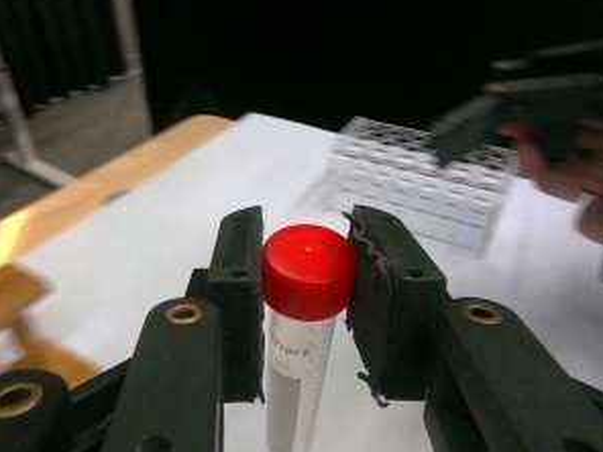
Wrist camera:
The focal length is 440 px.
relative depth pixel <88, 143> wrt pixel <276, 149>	1.319 m
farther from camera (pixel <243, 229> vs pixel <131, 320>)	pixel <131, 320>
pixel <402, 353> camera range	0.076 m
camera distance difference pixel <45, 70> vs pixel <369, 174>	1.654 m
